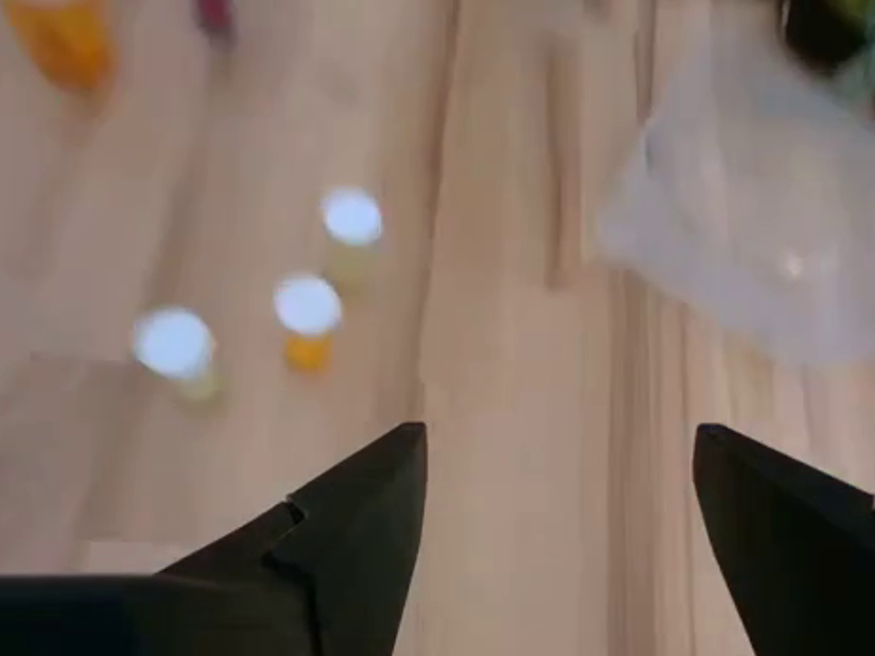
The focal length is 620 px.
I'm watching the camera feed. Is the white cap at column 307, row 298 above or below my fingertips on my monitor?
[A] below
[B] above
[B] above
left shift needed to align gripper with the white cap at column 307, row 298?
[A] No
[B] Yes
[B] Yes
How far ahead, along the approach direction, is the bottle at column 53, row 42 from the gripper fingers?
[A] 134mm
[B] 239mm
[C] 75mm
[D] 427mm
[B] 239mm
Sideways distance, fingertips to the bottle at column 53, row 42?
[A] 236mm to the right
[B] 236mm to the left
[B] 236mm to the left
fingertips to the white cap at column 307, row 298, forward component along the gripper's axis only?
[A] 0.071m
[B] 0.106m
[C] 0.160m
[C] 0.160m
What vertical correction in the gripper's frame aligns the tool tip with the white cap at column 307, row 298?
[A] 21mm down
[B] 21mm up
[A] 21mm down
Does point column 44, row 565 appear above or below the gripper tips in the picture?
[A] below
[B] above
[A] below
